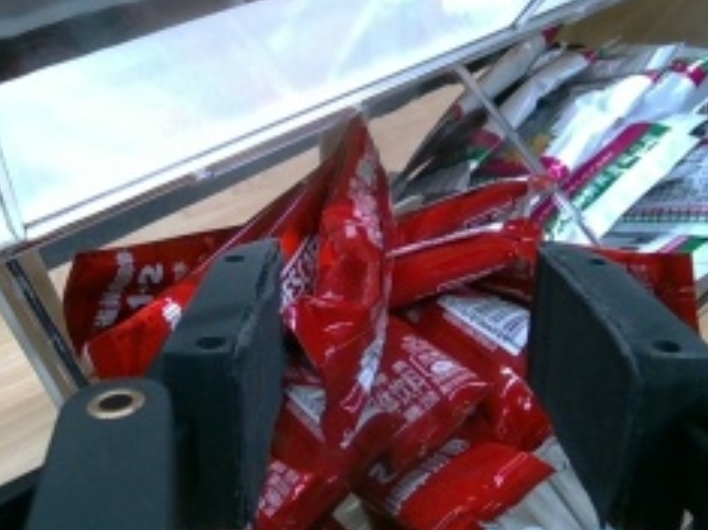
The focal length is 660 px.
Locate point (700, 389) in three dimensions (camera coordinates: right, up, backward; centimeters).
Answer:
(3.7, -1.3, -7.0)

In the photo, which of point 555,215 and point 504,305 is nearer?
point 504,305

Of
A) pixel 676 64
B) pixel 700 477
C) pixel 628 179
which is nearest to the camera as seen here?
pixel 700 477

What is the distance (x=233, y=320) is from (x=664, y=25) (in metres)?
0.25

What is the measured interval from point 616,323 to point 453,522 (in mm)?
55

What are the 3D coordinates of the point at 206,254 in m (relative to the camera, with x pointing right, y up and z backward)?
(-0.039, 0.003, -0.171)

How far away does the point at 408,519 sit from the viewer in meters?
0.12

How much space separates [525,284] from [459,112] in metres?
0.08

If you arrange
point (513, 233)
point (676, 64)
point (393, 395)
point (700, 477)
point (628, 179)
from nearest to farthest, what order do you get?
point (700, 477)
point (393, 395)
point (513, 233)
point (628, 179)
point (676, 64)

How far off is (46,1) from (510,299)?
0.401ft

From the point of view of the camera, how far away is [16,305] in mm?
126

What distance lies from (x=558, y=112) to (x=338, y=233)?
0.11 m

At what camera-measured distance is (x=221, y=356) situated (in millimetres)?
71

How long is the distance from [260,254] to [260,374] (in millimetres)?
21

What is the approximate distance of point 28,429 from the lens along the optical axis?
375 millimetres

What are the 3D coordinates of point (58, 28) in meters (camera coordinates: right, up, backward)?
(-0.034, 0.027, -0.074)

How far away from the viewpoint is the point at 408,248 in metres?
0.17

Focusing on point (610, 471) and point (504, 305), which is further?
point (504, 305)

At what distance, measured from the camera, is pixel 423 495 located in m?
0.12

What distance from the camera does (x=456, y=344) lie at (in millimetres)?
147

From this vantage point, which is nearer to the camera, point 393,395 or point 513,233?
point 393,395

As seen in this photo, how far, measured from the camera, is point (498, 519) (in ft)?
0.39

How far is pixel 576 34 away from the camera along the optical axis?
239 mm
